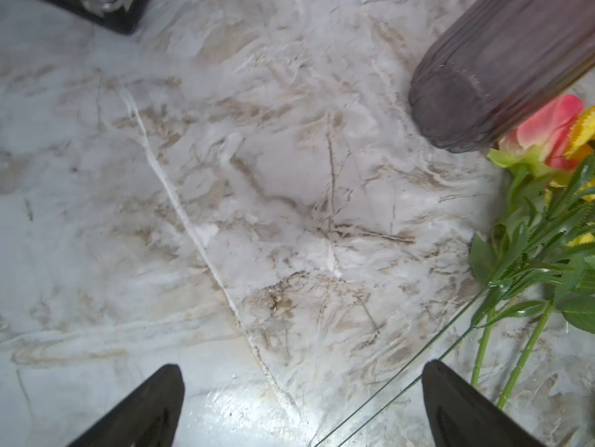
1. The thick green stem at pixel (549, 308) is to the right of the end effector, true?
yes
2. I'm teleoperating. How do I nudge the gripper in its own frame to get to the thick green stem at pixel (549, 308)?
23.9 centimeters right, 8.1 centimeters down, 12.2 centimeters forward
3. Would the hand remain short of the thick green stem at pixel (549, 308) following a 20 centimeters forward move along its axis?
no
